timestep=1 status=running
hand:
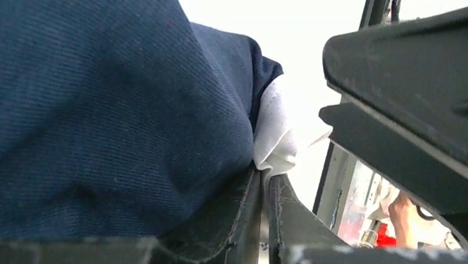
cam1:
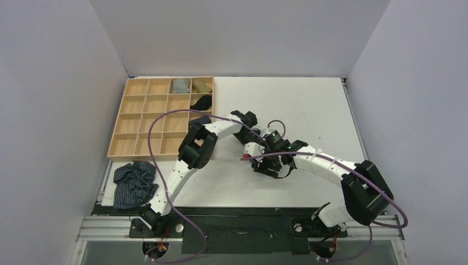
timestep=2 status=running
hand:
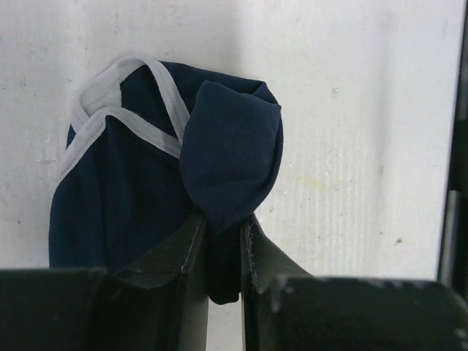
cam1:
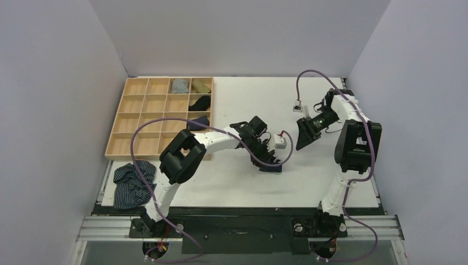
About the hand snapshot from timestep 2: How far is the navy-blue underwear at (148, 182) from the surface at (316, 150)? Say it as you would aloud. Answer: four inches
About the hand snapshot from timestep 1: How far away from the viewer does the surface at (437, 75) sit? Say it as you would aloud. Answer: three inches
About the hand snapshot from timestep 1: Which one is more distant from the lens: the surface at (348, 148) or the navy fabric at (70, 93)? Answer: the surface at (348, 148)
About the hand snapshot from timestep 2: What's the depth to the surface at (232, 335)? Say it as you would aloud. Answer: seven inches
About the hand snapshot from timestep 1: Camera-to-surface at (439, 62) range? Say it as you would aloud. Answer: three inches
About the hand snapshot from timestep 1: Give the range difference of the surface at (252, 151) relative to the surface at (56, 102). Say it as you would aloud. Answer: two inches
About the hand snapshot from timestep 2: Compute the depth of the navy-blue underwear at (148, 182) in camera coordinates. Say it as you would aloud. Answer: six inches
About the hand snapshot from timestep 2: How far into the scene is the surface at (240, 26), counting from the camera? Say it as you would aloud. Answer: six inches
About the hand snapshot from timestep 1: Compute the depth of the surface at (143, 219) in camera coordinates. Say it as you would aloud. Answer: four inches
